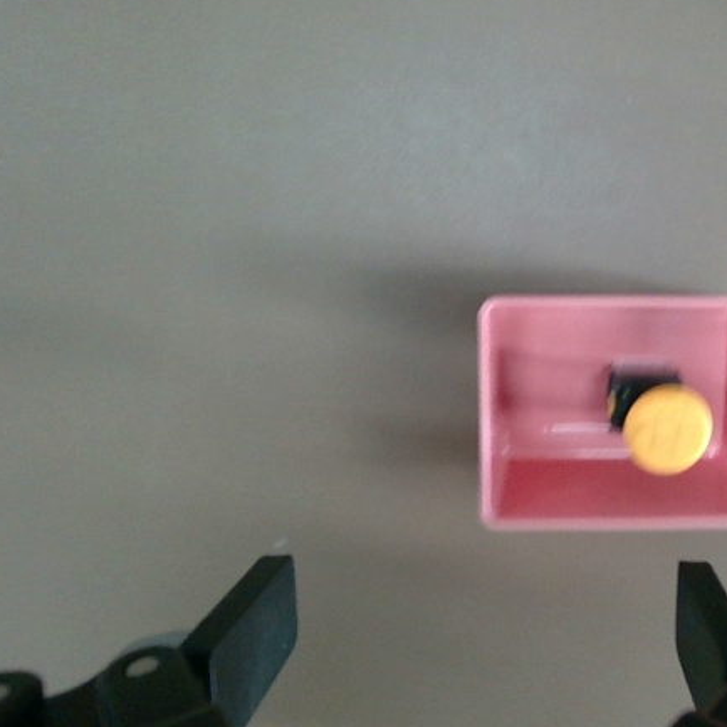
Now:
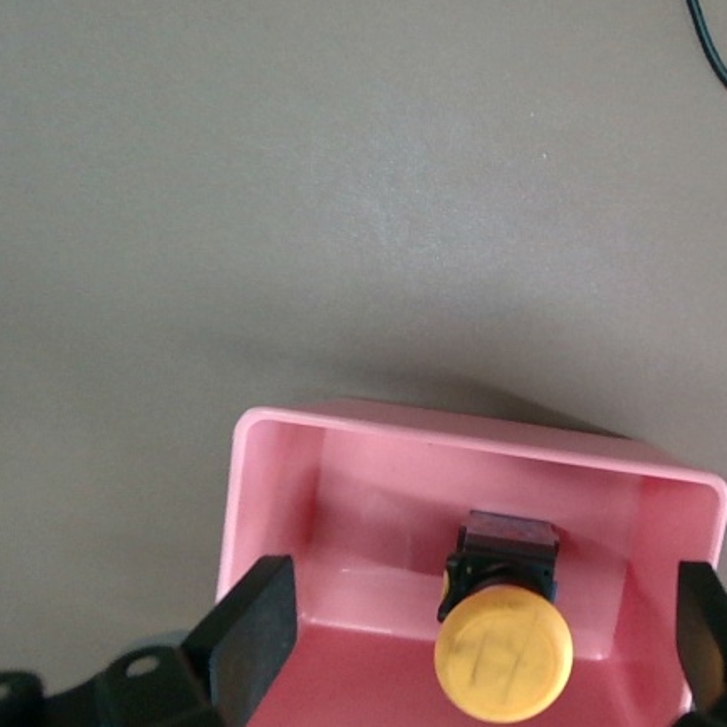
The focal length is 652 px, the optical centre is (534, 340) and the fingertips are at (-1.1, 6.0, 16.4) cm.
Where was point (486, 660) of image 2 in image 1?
[659, 431]
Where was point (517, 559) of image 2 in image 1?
[658, 379]
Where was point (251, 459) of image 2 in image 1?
[490, 331]
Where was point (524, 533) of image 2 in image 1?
[654, 367]
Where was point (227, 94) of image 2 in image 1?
[396, 89]
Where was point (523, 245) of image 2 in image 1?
[623, 167]
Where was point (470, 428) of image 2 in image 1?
[613, 295]
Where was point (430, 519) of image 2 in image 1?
[582, 375]
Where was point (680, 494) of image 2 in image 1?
out of view
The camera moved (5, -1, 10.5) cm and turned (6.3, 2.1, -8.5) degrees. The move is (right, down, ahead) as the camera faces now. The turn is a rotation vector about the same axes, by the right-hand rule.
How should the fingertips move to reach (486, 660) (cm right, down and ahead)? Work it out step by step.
Same point in image 1: (659, 431)
Lens distortion: small
Without the rotation = (659, 431) rotated by (-6.3, -2.1, 8.5) degrees = (617, 521)
Disparity in y = 521 - 660 = -139 px
Pixels from centre = 521 - 340 = 181 px
Depth = (focal length * move down - pixels from centre * move ahead) / disparity = (652 * (-1) - 181 * 10.5) / (-139) = (-652 - 1900.5) / (-139) = -2552.5 / (-139) = 18.4 cm
Right of the camera = (x - centre x) * depth / focal length = (486 - 534) * 18.4 / 652 = -1.4 cm
Down from the camera = (y - centre y) * depth / focal length = (660 - 340) * 18.4 / 652 = 9.0 cm
Offset = (right, down, depth) - fingertips = (-1.4, 9.0, 18.4) - (-1.1, 6.0, 16.4) = (-0.3, 3.0, 2.0) cm
Would the fingertips close on that exact spot? no
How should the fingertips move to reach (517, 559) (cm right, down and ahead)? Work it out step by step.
Same point in image 1: (658, 379)
Lens distortion: small
Without the rotation = (658, 379) rotated by (-6.3, -2.1, 8.5) degrees = (623, 467)
Disparity in x = 623 - 517 = 106 px
Pixels from centre = 623 - 534 = 89 px
Depth = (focal length * move right - pixels from centre * move ahead) / disparity = (652 * 5 - 89 * 10.5) / 106 = (3260 - 934.5) / 106 = 2325.5 / 106 = 21.9 cm
Right of the camera = (x - centre x) * depth / focal length = (517 - 534) * 21.9 / 652 = -0.6 cm
Down from the camera = (y - centre y) * depth / focal length = (559 - 340) * 21.9 / 652 = 7.4 cm
Offset = (right, down, depth) - fingertips = (-0.6, 7.4, 21.9) - (-1.1, 6.0, 16.4) = (0.5, 1.4, 5.5) cm
Would the fingertips close on that exact spot? no
